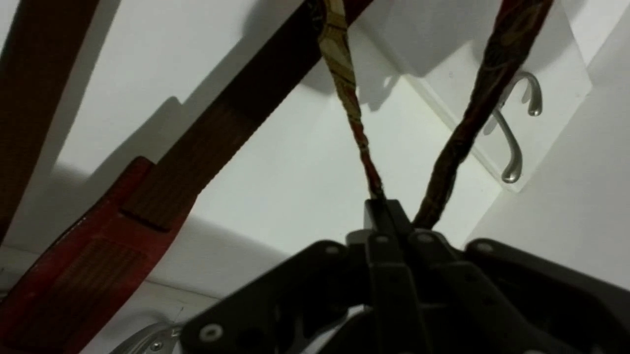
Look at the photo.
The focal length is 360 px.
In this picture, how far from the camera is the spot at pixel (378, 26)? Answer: About 231 mm from the camera.
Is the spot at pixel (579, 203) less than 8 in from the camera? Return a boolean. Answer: false
